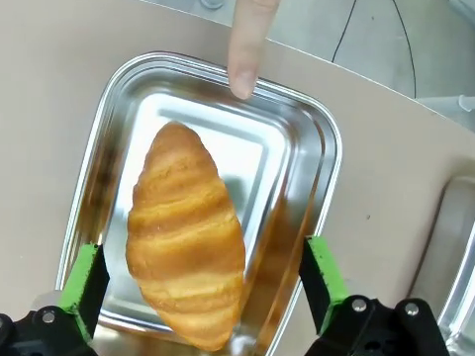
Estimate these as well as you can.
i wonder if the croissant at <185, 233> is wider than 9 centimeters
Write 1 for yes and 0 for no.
0
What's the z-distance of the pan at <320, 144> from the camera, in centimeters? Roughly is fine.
around 19 centimeters
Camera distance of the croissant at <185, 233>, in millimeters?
around 185 millimeters
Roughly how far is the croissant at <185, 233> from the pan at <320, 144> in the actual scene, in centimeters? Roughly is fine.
around 9 centimeters
